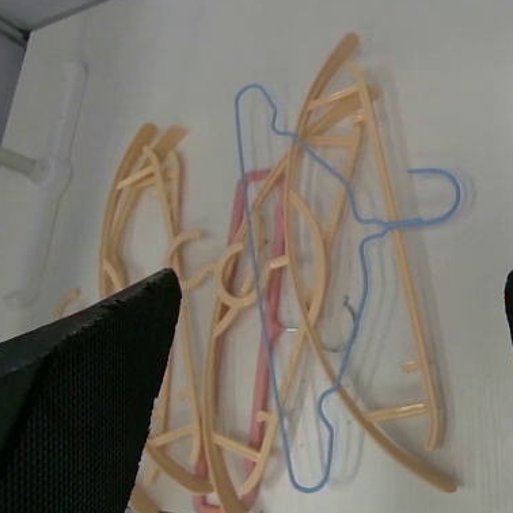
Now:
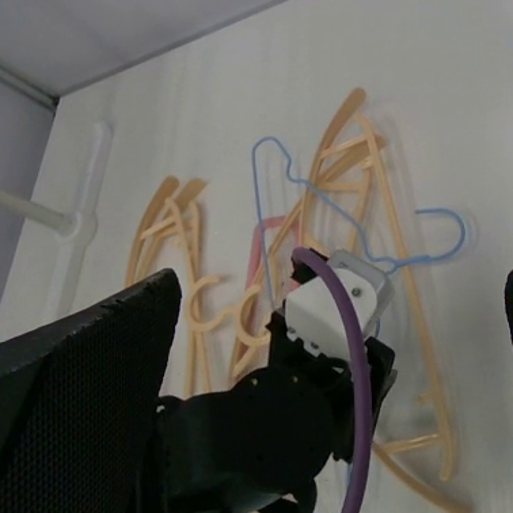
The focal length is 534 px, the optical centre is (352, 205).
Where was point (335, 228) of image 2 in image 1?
[323, 185]
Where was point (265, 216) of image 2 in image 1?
[248, 169]
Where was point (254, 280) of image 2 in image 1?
[236, 237]
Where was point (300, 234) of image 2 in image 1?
[285, 190]
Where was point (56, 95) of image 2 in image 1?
[26, 29]
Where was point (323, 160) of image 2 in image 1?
[311, 112]
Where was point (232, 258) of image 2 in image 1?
[214, 213]
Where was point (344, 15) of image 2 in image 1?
out of view
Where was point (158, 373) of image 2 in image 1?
on the gripper
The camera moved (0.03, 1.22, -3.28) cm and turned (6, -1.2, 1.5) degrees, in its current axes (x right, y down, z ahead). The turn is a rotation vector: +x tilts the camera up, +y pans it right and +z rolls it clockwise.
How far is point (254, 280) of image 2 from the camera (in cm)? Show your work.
In image 1: (236, 237)
Lens distortion: small
Corrected for the turn = (236, 237) rotated by (-6, 1.2, -1.5) degrees = (248, 296)
Disparity in y = 296 - 280 = 16 px
Pixels from centre = 296 - 205 = 91 px
Depth = (focal length * move down - pixels from centre * move ahead) / disparity = (534 * 1.22 - 91 * (-3.28)) / 16 = (651.48 - (-298.48)) / 16 = 949.96 / 16 = 59.4 cm
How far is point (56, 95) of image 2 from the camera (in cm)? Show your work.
In image 1: (26, 29)
Lens distortion: too large to triangulate
Estimated depth ~ 104.6 cm
